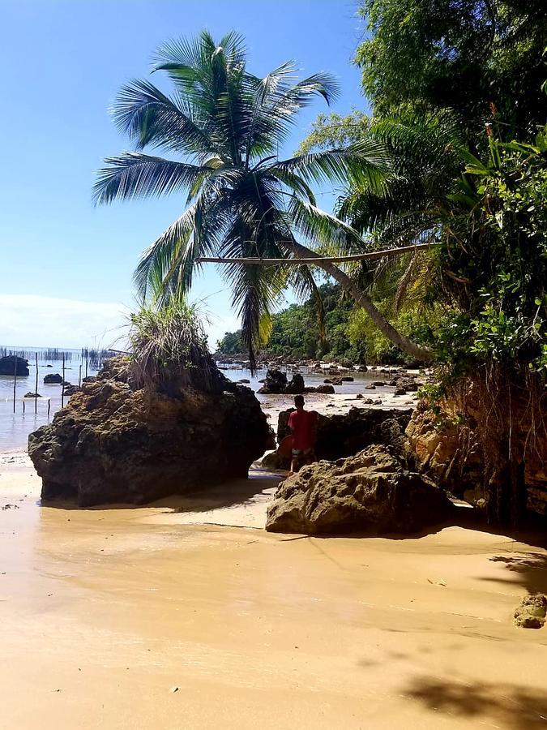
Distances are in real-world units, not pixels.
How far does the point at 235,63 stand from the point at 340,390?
21580mm

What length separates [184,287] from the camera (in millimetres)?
10875

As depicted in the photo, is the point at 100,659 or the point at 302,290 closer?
the point at 100,659

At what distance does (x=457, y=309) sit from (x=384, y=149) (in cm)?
617

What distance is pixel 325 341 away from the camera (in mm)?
12203

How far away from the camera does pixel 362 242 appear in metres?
10.8

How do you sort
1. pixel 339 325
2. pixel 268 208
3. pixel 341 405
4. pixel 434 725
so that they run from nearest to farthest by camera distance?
pixel 434 725
pixel 268 208
pixel 341 405
pixel 339 325

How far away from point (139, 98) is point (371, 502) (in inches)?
375

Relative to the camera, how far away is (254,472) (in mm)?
10727

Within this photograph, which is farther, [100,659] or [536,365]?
[536,365]

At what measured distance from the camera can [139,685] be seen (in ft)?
9.34

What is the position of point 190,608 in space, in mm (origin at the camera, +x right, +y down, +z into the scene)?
(-613, 1787, 4051)

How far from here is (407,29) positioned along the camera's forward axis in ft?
29.4

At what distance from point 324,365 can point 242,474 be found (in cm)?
5238

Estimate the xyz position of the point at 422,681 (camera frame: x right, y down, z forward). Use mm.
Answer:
(784, 1664, 2902)

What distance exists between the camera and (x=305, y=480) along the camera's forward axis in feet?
22.6

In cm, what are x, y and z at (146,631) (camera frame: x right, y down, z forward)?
(-83, 174, 362)

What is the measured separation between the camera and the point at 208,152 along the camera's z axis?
11977 millimetres

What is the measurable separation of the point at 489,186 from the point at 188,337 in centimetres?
572

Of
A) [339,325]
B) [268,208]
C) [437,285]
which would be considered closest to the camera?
[437,285]

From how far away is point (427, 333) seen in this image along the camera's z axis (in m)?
5.53

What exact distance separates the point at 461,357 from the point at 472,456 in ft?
8.20

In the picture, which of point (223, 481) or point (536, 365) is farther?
point (223, 481)
